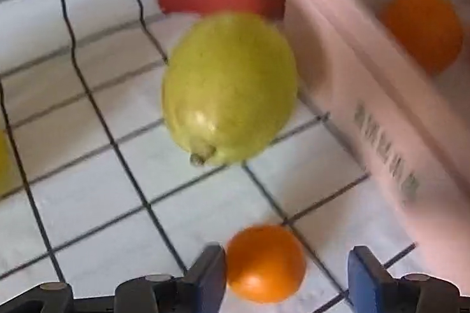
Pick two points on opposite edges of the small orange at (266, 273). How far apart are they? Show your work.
True span ≈ 3.0 cm
Endpoints: (266, 223), (266, 304)
Apparent span = 304 - 223 = 81 px
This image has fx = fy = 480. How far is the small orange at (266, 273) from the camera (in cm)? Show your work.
Depth = focal length × true span / apparent span = 480 × 3.0 / 81 = 17.8 cm
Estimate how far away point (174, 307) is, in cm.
9.7
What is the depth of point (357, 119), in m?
0.21
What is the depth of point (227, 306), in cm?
17.3
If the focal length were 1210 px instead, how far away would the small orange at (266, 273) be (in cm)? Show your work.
Depth = focal length × true span / apparent span = 1210 × 3.0 / 81 = 44.8 cm
